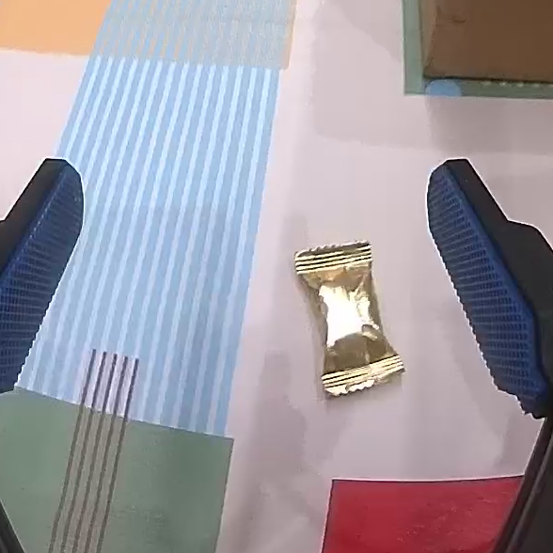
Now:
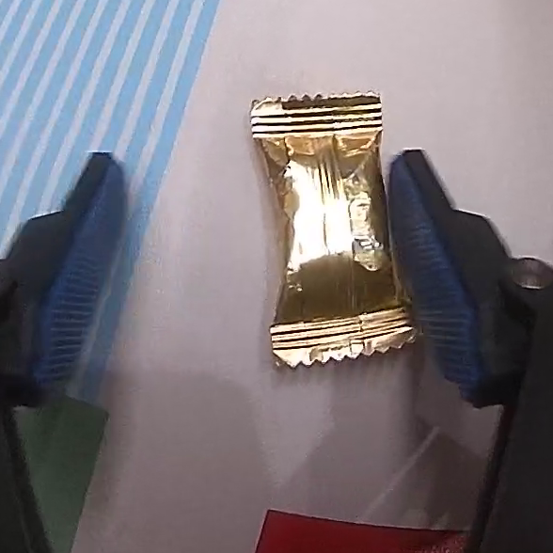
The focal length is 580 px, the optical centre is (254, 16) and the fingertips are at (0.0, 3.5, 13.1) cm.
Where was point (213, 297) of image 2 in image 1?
[286, 365]
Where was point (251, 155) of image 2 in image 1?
[297, 284]
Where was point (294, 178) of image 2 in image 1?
[324, 295]
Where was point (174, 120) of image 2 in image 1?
[247, 267]
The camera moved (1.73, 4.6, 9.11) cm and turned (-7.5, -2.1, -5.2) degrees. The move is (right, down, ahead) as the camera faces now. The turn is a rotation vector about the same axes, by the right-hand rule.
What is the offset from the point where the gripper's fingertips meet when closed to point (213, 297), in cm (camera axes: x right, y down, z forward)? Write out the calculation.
Match in image 1: (286, 365)
Lens distortion: large, but it has little effect on this depth
Without the rotation = (286, 365) rotated by (7.5, 2.1, 5.2) degrees = (278, 271)
Parallax in x = 278 - 213 = 65 px
Pixels from centre = 278 - 254 = 24 px
Depth = (focal length × move right - pixels from centre × move ahead) / parallax = (580 × 1.73 - 24 × 9.11) / 65 = (1003.4 - 218.64) / 65 = 784.76 / 65 = 12.1 cm
Right of the camera ≈ -0.9 cm
Down from the camera ≈ 6.4 cm
From the fingertips = (right, down, depth) - fingertips = (-0.9, 6.4, 12.1) - (0.0, 3.5, 13.1) = (-0.9, 2.9, -1.0) cm
Would the fingertips close on that exact spot? no
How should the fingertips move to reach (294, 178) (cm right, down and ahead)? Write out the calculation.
Match in image 1: (324, 295)
Lens distortion: too large to triangulate
Depth by eye ≈ 12.3 cm
Right of the camera = (x - centre x) × depth / focal length = (294 - 254) × 12.3 / 580 = 0.8 cm
Down from the camera = (y - centre y) × depth / focal length = (178 - 16) × 12.3 / 580 = 3.4 cm
From the fingertips = (right, down, depth) - fingertips = (0.8, 3.4, 12.3) - (0.0, 3.5, 13.1) = (0.8, -0.1, -0.8) cm
Would the fingertips close on that exact spot? yes
